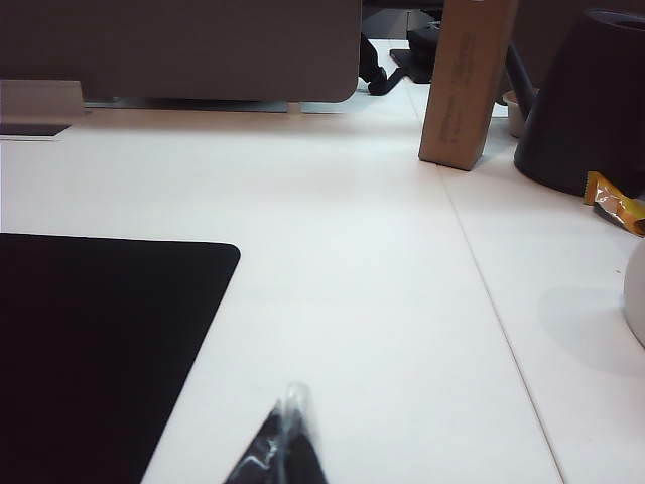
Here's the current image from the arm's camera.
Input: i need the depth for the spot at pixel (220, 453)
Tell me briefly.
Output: 24.1 cm, roughly.
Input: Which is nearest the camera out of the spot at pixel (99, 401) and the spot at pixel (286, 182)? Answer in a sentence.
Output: The nearer one is the spot at pixel (99, 401).
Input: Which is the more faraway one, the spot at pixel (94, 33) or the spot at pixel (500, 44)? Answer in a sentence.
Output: The spot at pixel (94, 33) is more distant.
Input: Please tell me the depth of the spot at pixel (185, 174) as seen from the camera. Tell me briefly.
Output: Roughly 53.9 cm from the viewpoint.
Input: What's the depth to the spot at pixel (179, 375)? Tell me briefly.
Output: 28.1 cm from the camera.
